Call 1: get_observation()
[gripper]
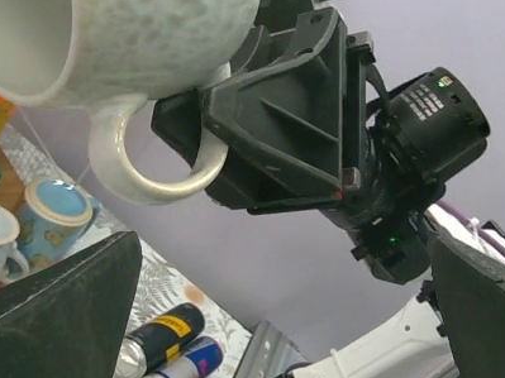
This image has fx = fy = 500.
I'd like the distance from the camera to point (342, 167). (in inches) 9.3
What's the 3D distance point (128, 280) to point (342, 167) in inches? 5.0
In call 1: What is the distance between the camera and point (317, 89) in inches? 9.1
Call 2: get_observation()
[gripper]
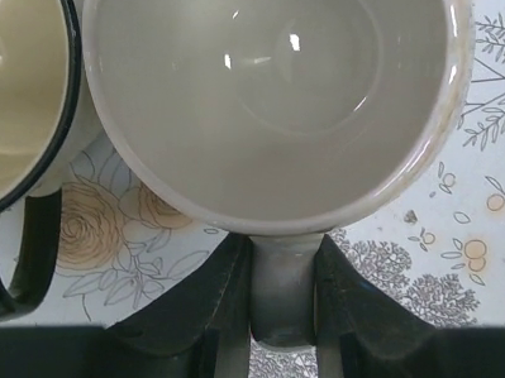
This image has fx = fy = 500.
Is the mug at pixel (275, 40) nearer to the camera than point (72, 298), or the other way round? mug at pixel (275, 40)
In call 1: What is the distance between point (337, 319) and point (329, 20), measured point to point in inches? 28.9
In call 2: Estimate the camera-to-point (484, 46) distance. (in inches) 8.0
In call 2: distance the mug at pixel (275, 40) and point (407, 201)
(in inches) 4.6
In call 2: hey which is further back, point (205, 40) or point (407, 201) point (407, 201)
